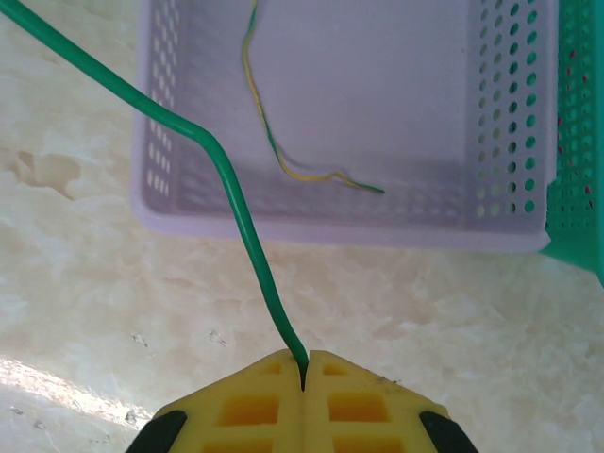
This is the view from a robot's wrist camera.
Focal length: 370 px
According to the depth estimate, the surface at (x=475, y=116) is 305 mm from the camera.
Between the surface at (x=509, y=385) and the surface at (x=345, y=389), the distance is 319 mm.
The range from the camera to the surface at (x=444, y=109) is 311 mm.
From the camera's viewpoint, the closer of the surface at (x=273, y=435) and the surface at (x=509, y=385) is the surface at (x=273, y=435).
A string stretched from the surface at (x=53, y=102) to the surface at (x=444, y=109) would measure 296 mm.
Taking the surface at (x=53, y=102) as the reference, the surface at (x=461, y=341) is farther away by 61 mm.
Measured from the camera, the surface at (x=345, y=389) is 71 mm away.
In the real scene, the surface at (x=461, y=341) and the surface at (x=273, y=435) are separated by 295 mm, point to point.
